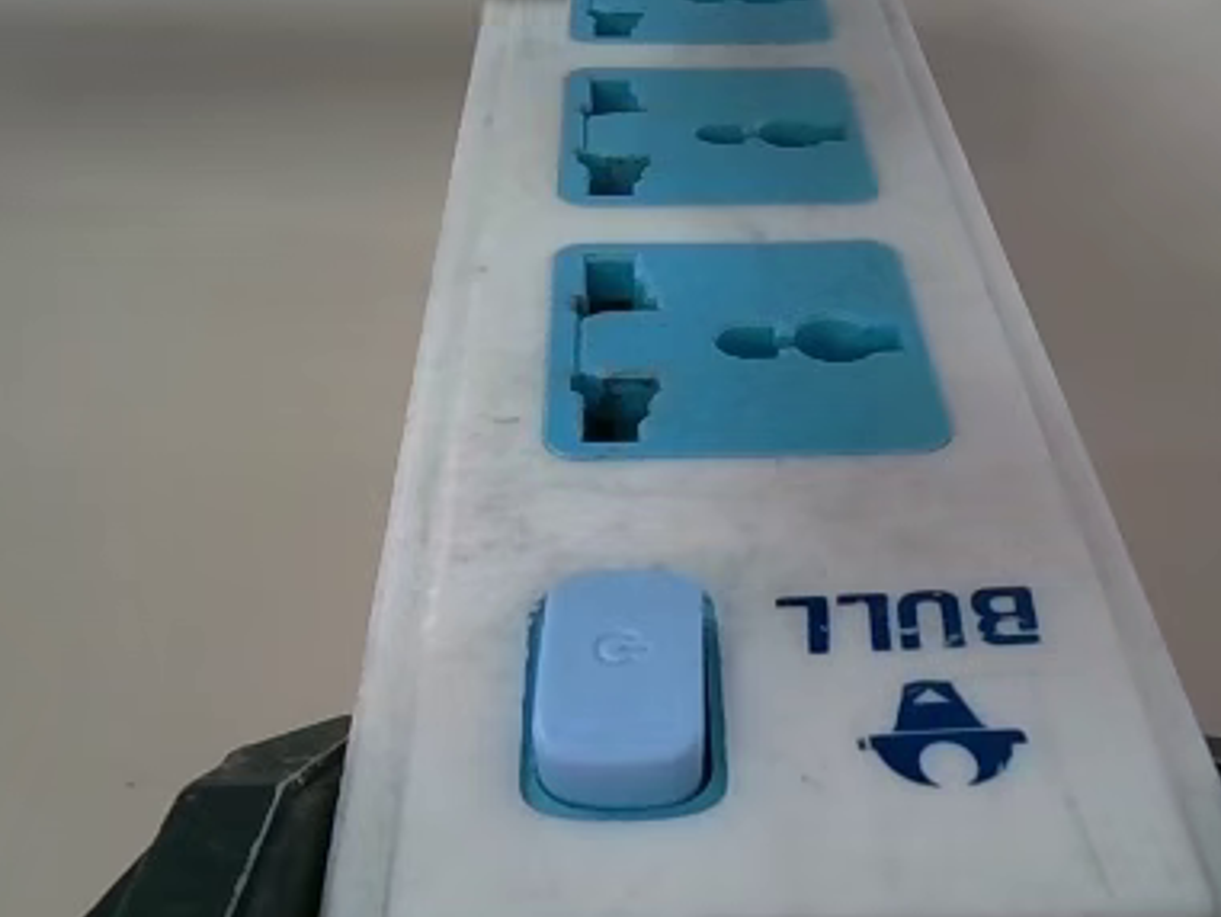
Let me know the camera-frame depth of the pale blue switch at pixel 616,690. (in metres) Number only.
0.075
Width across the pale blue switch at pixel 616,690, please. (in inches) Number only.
0.4
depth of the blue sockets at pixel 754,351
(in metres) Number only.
0.109
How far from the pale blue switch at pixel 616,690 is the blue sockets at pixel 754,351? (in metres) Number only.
0.045
